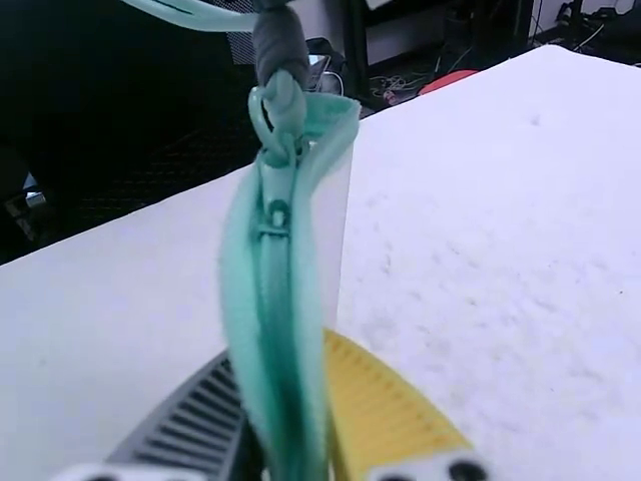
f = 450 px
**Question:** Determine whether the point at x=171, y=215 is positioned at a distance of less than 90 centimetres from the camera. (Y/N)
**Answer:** Y.

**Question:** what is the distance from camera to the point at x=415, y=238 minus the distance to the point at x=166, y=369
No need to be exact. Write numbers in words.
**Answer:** Eight centimetres.

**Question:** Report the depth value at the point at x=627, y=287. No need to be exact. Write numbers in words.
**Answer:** Thirty-four centimetres.

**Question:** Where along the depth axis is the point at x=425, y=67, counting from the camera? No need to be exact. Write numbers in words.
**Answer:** Two hundred forty-four centimetres.

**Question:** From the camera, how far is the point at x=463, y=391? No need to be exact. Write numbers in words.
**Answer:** Twenty-nine centimetres.

